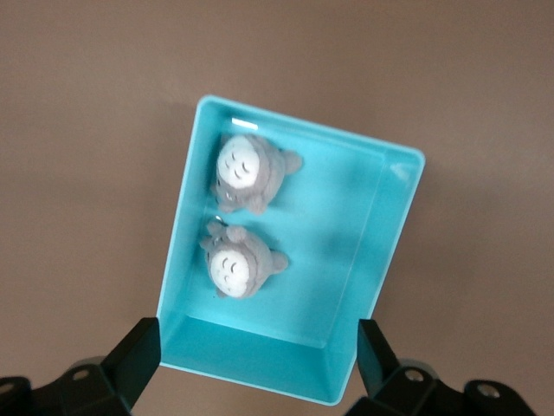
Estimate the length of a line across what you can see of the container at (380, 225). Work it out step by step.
True span ≈ 24.1 cm
Edges: (173, 226), (382, 282)
Span in the image = √((382 - 173)² + (282 - 226)²) = 216 px
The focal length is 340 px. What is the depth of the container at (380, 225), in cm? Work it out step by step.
Distance from the camera = focal length × true span / span in the image = 340 × 24.1 / 216 = 37.9 cm
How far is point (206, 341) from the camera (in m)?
0.461
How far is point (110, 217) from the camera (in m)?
0.465
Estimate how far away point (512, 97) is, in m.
0.423
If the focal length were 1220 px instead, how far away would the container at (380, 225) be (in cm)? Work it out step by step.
Distance from the camera = focal length × true span / span in the image = 1220 × 24.1 / 216 = 136.1 cm
